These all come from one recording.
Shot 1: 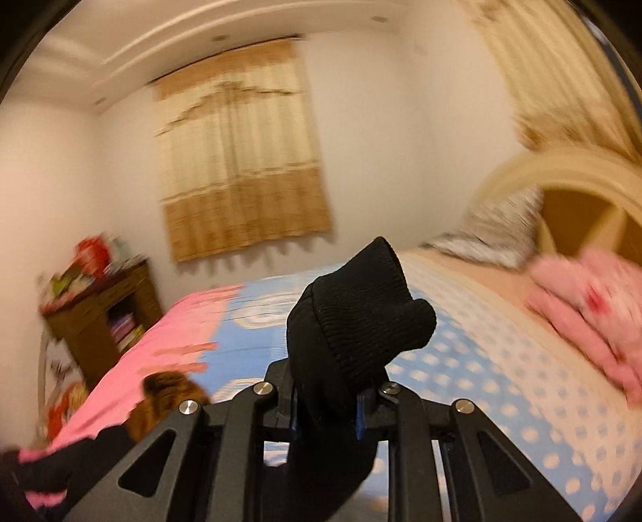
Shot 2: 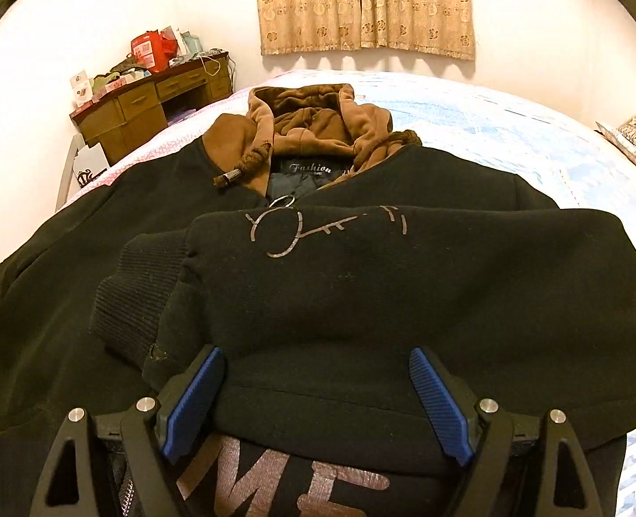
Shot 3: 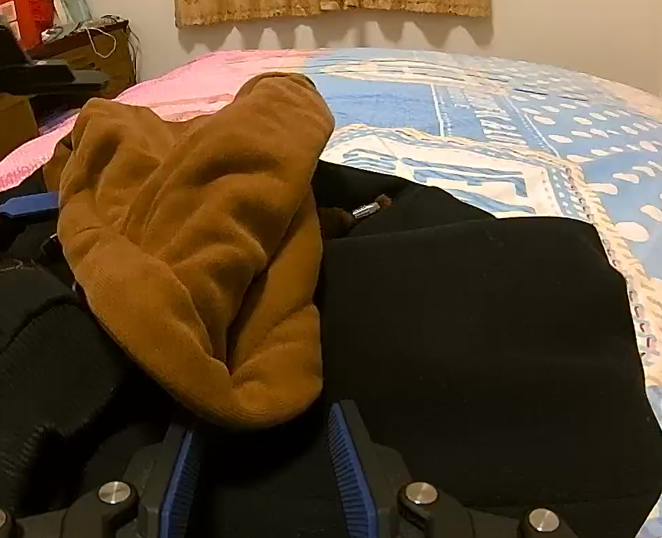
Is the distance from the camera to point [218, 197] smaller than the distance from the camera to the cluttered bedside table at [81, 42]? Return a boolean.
true

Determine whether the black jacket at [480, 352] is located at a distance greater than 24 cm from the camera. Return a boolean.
false

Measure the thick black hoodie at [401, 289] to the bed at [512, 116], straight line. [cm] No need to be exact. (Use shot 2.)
roughly 65 cm

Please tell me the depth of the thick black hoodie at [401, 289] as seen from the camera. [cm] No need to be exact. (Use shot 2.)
The depth is 11 cm.

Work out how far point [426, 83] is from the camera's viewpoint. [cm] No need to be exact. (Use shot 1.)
About 138 cm from the camera.

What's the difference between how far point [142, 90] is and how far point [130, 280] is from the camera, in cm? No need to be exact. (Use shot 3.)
65 cm farther.

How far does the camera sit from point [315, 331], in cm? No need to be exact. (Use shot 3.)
Point [315, 331] sits about 13 cm away.

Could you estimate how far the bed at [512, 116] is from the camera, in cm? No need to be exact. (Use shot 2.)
Somewhere near 46 cm.

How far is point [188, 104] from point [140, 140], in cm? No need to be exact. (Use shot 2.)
Close to 64 cm.

